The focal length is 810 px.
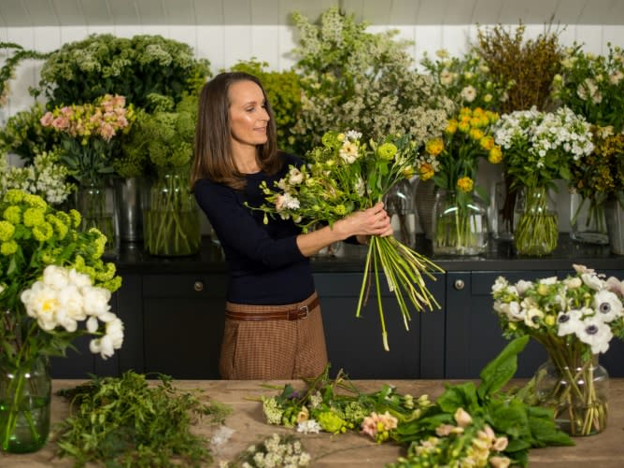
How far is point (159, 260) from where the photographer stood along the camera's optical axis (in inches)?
130

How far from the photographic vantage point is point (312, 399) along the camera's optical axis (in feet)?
5.75

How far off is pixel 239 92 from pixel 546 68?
67.6 inches

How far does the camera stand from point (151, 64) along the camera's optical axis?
3.50 meters

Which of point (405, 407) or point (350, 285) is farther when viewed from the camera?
point (350, 285)

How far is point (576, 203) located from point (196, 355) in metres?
1.86

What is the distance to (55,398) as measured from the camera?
1853mm

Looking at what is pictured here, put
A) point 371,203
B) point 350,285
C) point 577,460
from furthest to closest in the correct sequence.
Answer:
point 350,285
point 371,203
point 577,460

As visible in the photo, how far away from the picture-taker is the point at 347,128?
318 cm

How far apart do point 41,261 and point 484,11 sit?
2.73 meters

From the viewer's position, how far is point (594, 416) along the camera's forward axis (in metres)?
1.63

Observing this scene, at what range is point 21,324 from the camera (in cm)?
154

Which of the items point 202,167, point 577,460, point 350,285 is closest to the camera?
point 577,460

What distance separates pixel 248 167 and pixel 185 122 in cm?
77

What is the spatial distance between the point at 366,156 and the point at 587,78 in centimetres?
178

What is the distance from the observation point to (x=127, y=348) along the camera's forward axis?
3.28 meters

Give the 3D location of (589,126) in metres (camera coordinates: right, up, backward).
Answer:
(1.12, 0.43, -3.29)

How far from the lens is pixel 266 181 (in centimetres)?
253

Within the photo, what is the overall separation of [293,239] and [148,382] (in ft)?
2.03

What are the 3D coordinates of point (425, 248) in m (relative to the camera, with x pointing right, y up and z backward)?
(0.48, -0.06, -3.48)

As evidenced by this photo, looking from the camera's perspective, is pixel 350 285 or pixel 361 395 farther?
pixel 350 285

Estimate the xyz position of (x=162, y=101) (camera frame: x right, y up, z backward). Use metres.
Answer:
(-0.63, 0.56, -3.41)

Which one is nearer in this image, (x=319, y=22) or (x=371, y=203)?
(x=371, y=203)
